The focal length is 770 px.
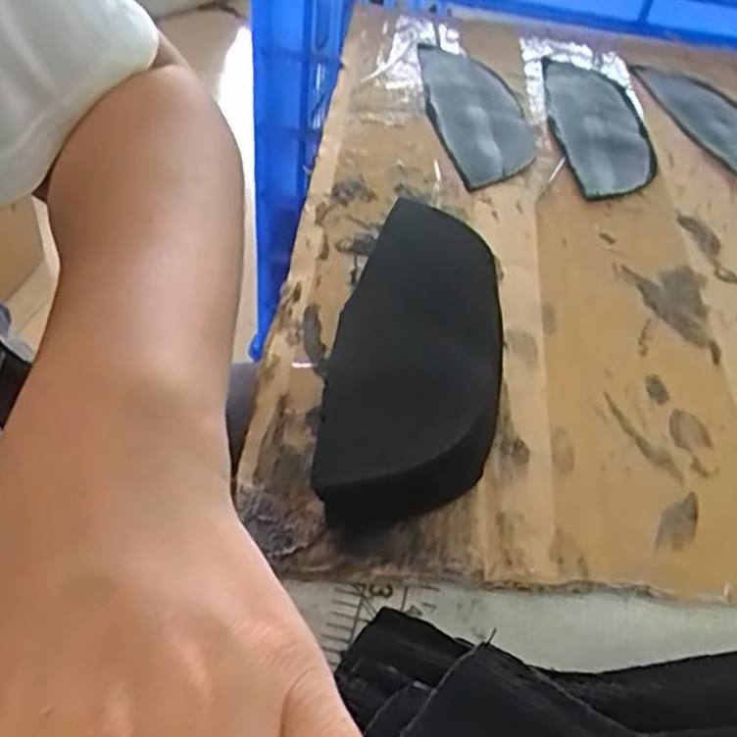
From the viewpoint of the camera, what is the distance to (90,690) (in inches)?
5.13

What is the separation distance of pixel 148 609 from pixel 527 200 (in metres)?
0.241

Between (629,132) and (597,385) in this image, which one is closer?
(597,385)

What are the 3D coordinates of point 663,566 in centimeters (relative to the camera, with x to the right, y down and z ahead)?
(7.7, 5.2, 20.2)

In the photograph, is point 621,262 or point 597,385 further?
point 621,262

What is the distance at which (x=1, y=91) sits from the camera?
25.6 cm

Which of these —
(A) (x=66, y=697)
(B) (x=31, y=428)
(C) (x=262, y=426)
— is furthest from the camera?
(C) (x=262, y=426)

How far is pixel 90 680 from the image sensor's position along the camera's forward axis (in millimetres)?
132

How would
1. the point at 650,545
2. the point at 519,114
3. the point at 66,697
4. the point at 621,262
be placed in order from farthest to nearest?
the point at 519,114
the point at 621,262
the point at 650,545
the point at 66,697

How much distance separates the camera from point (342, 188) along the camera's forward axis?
319mm

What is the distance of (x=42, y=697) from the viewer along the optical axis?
0.130m

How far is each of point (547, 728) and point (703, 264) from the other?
0.213 m

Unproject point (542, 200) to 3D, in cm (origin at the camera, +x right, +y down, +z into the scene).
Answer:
(7.3, -7.1, 32.6)

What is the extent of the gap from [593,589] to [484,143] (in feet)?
0.734

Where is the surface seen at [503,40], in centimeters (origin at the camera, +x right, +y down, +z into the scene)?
(8.0, -19.4, 45.6)

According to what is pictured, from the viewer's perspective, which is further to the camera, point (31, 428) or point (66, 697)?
point (31, 428)

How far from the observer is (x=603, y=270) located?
11.67 inches

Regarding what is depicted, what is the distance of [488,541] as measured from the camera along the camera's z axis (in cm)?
20.2

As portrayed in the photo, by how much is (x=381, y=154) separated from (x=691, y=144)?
15.3cm

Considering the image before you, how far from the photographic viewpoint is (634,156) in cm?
36.0

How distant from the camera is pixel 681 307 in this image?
0.279 meters

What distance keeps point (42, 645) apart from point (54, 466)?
0.130 ft

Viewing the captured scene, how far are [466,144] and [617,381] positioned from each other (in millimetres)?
153
